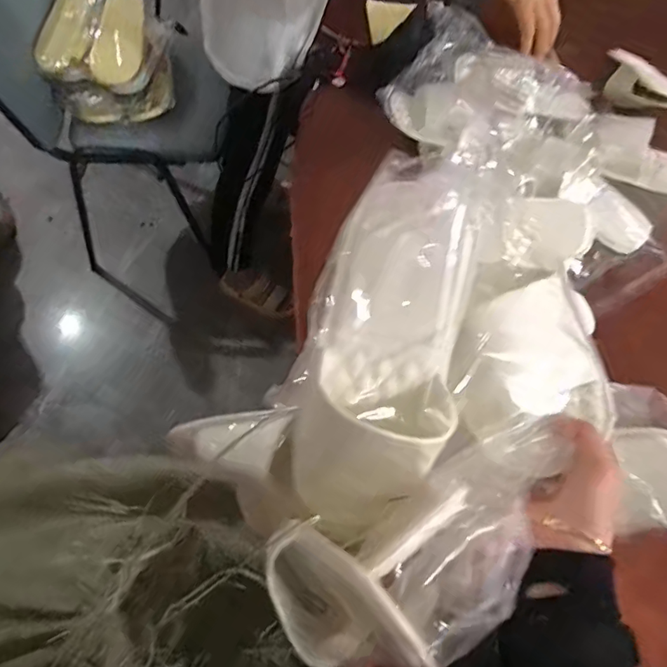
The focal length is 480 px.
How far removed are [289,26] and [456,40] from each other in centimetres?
27.7

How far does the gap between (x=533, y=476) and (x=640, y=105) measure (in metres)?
0.743

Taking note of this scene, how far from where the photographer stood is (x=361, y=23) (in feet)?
3.011

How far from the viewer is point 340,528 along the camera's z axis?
37.1 centimetres

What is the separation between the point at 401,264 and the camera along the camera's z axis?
32.7 centimetres

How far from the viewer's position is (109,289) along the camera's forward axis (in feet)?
4.874

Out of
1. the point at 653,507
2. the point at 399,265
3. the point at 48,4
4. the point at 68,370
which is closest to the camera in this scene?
the point at 399,265

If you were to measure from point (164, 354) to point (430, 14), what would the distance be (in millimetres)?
1096

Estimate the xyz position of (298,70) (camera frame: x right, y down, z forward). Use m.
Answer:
(-0.071, -0.490, 0.917)

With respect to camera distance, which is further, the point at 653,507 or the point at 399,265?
the point at 653,507

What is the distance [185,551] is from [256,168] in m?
0.853

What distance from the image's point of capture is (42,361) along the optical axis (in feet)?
4.621

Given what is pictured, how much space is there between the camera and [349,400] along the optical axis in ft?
1.210

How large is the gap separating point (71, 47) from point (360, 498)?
4.032 ft

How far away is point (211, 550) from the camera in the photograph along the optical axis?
0.552 m

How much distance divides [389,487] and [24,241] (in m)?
1.569

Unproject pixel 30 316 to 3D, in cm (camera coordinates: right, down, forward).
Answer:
(-93.5, -4.9, 139.9)

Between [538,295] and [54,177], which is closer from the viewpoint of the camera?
[538,295]

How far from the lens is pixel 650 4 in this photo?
97.6cm

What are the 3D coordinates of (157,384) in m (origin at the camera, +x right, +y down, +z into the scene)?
(-0.549, 0.160, 1.438)

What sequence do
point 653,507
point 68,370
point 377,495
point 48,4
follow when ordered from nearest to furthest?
point 377,495 → point 653,507 → point 48,4 → point 68,370

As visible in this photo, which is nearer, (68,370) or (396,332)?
(396,332)

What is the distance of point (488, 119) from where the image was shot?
76.2 centimetres
